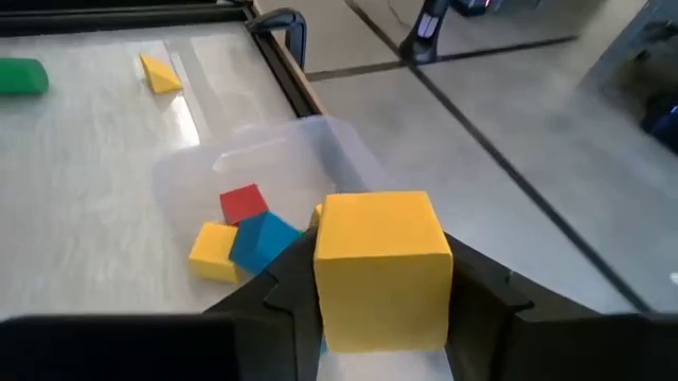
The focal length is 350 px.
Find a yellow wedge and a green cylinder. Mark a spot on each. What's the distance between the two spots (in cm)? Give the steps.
Yellow wedge: pixel (159, 72), depth ≈ 35.8 cm
Green cylinder: pixel (21, 77), depth ≈ 32.1 cm
Difference in the image plane ≈ 11.2 cm
Depth difference = 35.8 - 32.1 = 3.7 cm
Distance = √(difference in the image plane² + depth difference²) = √(11.2² + 3.7²) = 11.8 cm
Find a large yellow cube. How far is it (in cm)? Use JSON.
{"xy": [382, 249], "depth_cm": 8.0}
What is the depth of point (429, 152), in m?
1.522
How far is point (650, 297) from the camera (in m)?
1.253
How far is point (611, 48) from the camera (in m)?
2.466
